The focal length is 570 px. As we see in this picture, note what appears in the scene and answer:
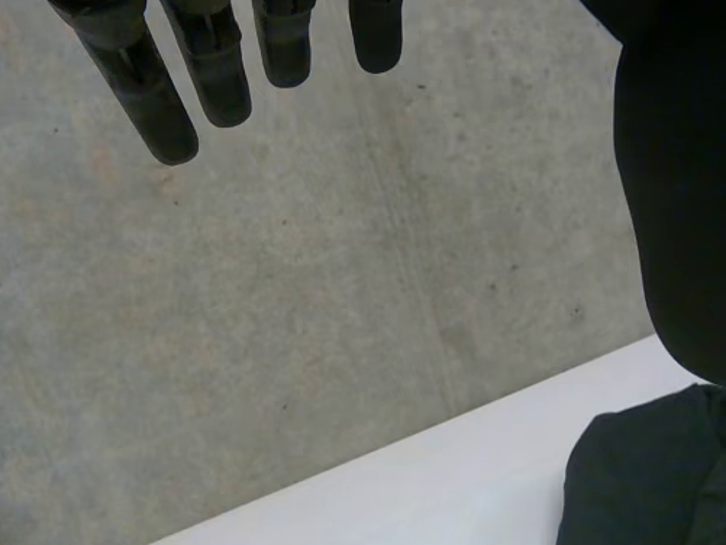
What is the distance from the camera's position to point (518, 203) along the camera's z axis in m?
0.748

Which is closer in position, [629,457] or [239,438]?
[629,457]

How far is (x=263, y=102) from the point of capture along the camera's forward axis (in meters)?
0.666

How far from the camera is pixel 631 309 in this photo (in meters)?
0.805

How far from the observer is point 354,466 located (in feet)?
2.342

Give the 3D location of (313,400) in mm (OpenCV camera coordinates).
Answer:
(-61, 162, 716)

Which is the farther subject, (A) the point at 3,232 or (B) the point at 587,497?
(A) the point at 3,232

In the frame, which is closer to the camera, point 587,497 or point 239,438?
point 587,497

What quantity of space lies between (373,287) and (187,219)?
9.18 inches

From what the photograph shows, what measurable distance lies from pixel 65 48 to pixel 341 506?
580mm

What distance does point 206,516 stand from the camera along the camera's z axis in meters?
0.701

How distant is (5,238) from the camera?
62.7 cm

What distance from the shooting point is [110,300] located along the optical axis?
655 millimetres

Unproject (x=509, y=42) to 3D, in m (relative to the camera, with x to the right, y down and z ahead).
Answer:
(0.187, -0.293, 0.721)

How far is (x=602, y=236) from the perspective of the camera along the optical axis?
0.781 meters

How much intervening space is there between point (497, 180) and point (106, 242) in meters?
0.477

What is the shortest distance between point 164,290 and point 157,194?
0.108 metres

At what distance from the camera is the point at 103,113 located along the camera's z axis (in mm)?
633

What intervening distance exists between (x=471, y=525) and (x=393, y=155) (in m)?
0.431

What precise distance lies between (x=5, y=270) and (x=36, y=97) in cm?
18.6

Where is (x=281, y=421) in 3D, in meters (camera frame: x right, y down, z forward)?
(-0.100, 0.186, 0.710)
